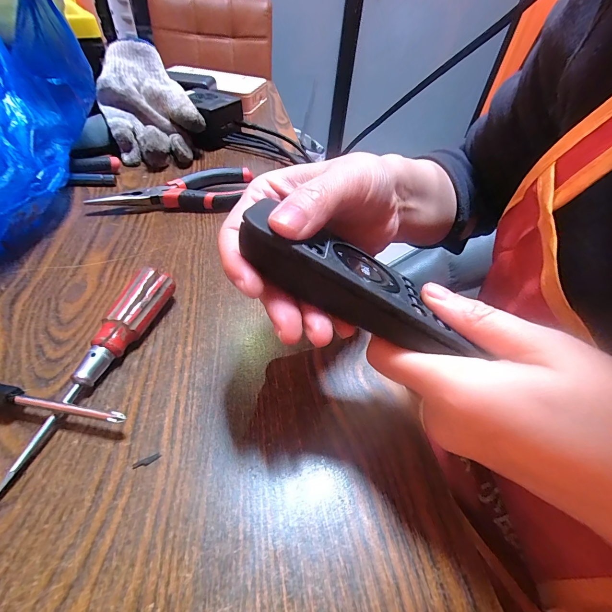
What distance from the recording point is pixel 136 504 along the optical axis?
0.470ft

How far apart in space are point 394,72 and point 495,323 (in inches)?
83.05

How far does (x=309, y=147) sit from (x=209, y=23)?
71.7 cm

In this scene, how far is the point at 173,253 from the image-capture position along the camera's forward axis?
26.9cm

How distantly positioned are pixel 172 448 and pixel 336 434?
8.6 cm

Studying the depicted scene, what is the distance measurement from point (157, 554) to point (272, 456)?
6.0 centimetres

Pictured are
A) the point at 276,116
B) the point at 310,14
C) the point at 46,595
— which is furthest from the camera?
the point at 310,14

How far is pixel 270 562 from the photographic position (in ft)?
0.44

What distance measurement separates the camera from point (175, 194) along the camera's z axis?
1.011 ft

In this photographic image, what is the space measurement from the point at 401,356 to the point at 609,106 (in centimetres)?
14.9

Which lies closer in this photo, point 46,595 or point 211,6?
point 46,595

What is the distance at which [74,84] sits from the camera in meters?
0.32

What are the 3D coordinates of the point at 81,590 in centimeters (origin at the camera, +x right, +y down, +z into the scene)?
(-8.7, 11.0, 12.2)

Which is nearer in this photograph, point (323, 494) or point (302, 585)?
point (302, 585)

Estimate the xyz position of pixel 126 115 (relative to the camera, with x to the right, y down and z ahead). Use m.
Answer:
(-0.217, -0.231, 0.383)

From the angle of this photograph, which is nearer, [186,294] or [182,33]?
[186,294]

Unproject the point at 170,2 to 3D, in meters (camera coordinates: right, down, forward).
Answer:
(-0.457, -1.028, 1.068)

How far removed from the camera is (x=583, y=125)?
0.15 meters

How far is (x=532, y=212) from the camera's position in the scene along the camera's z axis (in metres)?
0.17

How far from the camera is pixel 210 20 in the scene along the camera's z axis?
107.3cm

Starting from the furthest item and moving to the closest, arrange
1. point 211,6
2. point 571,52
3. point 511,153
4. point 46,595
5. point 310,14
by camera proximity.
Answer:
point 310,14
point 211,6
point 511,153
point 571,52
point 46,595

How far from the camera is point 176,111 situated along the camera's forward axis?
388 mm

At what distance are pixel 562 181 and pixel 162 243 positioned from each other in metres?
0.28
